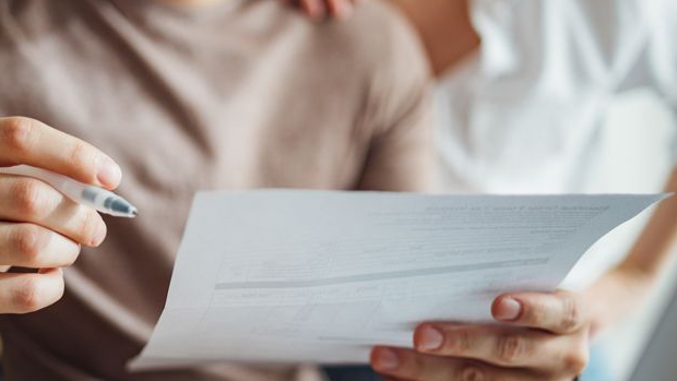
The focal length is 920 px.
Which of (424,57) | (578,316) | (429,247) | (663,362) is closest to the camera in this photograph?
(663,362)

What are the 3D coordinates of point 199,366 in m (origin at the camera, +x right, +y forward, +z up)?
(-0.15, 0.96, -0.18)

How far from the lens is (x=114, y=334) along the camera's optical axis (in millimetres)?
938

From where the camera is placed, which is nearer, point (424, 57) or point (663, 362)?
point (663, 362)

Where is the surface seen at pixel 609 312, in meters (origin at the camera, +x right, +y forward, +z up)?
(0.39, 1.36, -0.17)

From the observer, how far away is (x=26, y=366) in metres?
0.96

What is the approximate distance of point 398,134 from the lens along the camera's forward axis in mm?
1076

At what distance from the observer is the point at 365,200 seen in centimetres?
50

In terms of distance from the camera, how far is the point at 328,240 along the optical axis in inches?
20.6

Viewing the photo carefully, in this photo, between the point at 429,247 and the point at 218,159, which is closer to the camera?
the point at 429,247

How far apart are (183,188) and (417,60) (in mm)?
333

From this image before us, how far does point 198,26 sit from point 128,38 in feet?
0.28

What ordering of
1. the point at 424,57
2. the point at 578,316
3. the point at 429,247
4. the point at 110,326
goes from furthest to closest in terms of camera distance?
the point at 424,57 > the point at 110,326 > the point at 578,316 > the point at 429,247

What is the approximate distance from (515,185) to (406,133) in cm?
42

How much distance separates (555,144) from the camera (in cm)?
145

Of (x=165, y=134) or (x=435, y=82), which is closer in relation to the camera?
(x=165, y=134)

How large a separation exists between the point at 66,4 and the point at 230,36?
0.18 meters

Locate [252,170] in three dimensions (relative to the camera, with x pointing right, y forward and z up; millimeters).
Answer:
(-95, 1015, 22)

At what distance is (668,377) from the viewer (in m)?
0.41

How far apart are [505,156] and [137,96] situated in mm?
646

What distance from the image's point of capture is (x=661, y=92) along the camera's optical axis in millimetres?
1457

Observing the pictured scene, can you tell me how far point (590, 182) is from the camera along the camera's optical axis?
1.62 meters

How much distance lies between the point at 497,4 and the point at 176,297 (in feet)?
3.06
